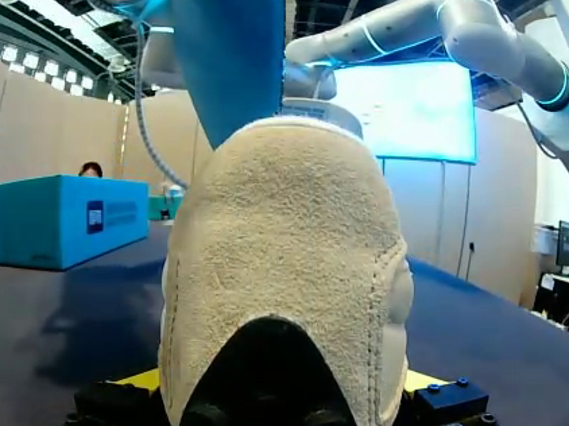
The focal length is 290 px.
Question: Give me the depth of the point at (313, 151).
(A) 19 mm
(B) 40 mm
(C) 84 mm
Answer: C

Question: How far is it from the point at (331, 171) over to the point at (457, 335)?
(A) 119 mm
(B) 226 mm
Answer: B

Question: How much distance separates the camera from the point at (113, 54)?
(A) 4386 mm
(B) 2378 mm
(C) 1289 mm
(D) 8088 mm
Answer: A

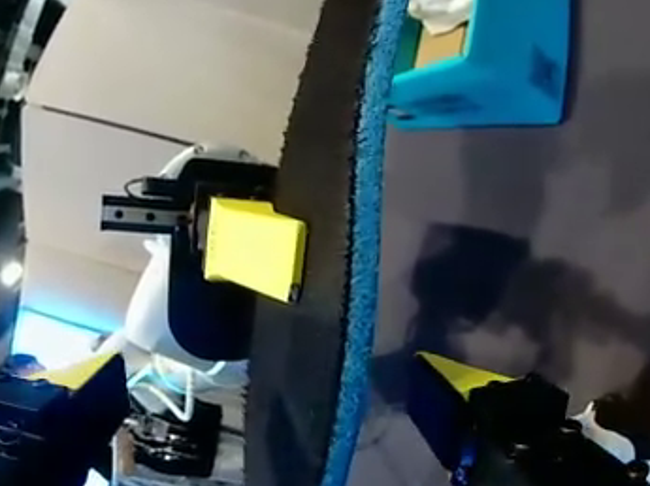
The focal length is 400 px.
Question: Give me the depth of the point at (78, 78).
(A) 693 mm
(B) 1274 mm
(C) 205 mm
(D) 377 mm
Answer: B

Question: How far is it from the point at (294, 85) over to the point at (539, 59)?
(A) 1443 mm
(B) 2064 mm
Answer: A

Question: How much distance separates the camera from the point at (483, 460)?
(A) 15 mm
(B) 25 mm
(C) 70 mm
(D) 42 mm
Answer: C

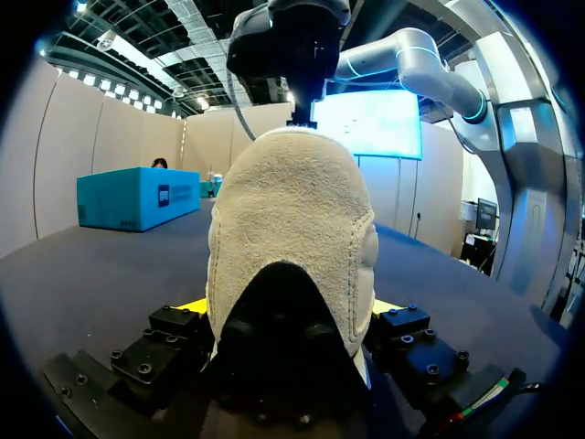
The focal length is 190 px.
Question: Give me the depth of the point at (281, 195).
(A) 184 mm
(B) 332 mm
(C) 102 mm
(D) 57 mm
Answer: D

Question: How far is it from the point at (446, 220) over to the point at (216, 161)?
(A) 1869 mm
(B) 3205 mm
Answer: B

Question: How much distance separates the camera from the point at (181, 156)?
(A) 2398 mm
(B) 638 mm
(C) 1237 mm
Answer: A

